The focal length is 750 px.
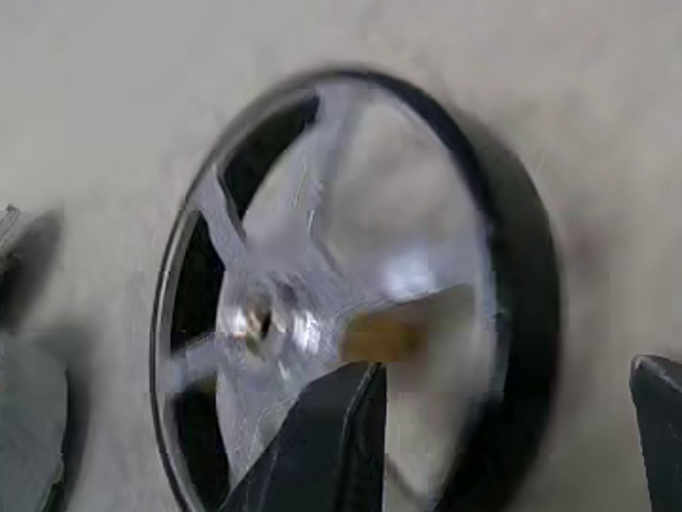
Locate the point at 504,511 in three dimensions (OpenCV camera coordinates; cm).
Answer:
(2.4, 3.7, 10.4)

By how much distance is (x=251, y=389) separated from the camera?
0.134 metres

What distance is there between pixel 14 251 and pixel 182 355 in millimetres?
167

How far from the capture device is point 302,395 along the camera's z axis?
0.083 meters

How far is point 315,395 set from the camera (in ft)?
0.271

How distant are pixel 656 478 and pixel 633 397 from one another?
0.012 m

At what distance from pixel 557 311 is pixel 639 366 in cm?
2.0

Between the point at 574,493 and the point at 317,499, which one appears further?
the point at 574,493

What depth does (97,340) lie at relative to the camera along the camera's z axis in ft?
0.703

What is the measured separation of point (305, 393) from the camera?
0.275 feet

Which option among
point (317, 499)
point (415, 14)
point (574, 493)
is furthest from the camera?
point (415, 14)

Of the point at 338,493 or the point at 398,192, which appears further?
the point at 398,192

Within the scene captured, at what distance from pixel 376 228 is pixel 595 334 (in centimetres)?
5.0

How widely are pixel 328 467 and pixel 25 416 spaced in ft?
0.498

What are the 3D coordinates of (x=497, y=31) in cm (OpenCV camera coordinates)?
(3.3, -4.7, 15.8)

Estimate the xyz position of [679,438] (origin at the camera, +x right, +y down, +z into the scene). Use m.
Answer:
(0.037, 0.020, 0.077)

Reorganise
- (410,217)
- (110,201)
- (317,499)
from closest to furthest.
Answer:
(317,499) → (410,217) → (110,201)

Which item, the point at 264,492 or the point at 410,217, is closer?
the point at 264,492

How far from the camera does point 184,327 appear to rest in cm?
15.0

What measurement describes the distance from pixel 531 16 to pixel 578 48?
0.059 feet

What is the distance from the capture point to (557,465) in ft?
0.334

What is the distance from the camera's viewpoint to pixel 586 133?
127 millimetres

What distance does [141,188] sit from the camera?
24.0 cm
